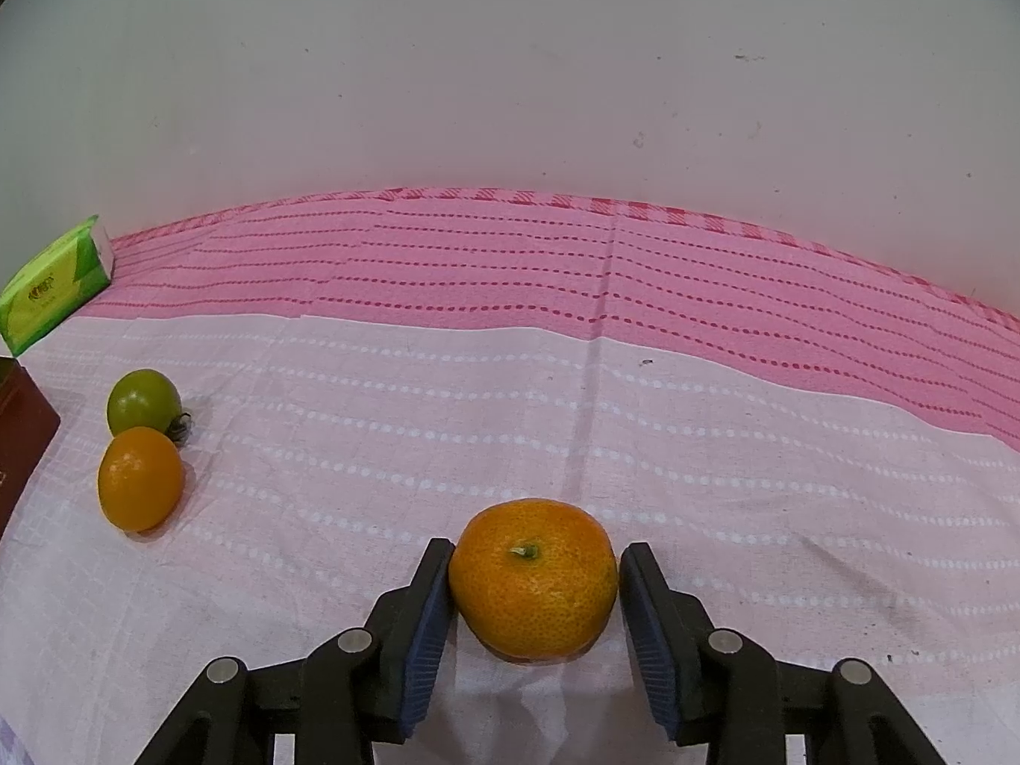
An arm moving in from the image's left side grabs the first object it reaches horizontally. Which is it, the orange fruit at pixel <534, 577> or the green tomato at pixel <145, 398>?
(a) the green tomato (b) the orange fruit
(a)
If this image were mirrored top-to-bottom, would the green tomato at pixel <145, 398> then be to the right or left of the orange fruit at pixel <534, 577>?
(a) left (b) right
(a)
If the picture loses rows of pixels from its bottom, does the orange fruit at pixel <534, 577> outlast the green tomato at pixel <145, 398>?
(a) yes (b) no
(b)
